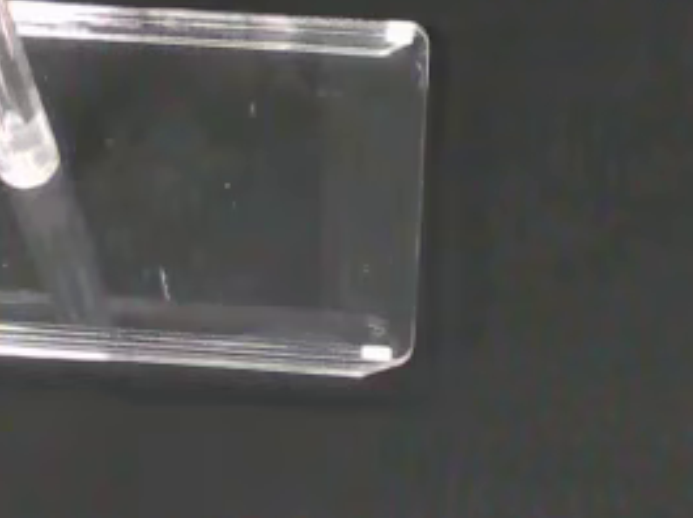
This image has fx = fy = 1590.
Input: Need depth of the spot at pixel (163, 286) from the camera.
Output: 389 mm
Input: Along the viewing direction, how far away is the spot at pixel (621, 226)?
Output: 397 mm
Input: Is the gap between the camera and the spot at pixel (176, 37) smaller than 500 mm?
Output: yes
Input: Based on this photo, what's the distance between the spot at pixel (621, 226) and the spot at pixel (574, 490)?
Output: 69 mm
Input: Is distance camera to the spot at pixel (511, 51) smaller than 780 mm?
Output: yes
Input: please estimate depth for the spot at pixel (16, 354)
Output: 383 mm
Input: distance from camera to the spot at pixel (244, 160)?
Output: 404 mm
